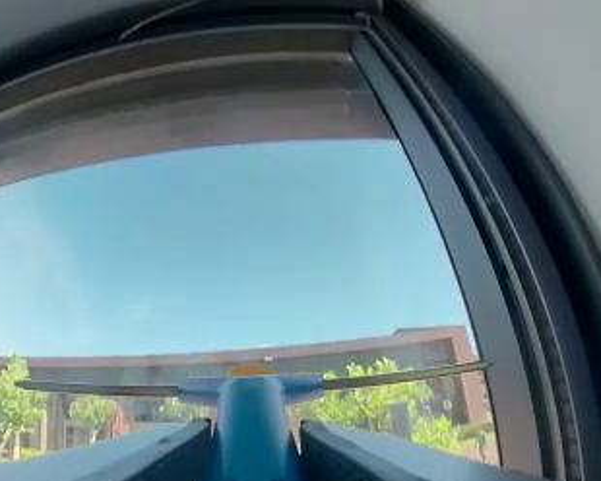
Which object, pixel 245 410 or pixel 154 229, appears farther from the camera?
pixel 154 229

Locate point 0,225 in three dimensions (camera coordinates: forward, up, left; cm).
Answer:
(41.5, 5.1, 59.8)

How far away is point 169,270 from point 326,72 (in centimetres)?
47.4

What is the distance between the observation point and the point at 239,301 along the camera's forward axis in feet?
1.288

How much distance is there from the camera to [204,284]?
1.323 ft

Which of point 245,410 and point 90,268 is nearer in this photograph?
point 245,410

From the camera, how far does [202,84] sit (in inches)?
20.96

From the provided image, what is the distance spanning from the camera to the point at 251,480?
0.068 metres

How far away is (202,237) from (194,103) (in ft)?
0.973

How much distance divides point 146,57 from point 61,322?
48.1 centimetres

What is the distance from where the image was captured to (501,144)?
0.263 metres

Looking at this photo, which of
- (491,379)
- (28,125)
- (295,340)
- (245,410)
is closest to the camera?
(245,410)

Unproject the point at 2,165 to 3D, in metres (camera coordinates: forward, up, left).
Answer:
(0.462, 0.197, 0.659)

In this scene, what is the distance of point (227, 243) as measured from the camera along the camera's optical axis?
1.423 ft

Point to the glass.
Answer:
[192,266]

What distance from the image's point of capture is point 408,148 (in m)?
0.370

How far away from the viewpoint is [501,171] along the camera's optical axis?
25.0 cm

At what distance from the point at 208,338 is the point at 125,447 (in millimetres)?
324
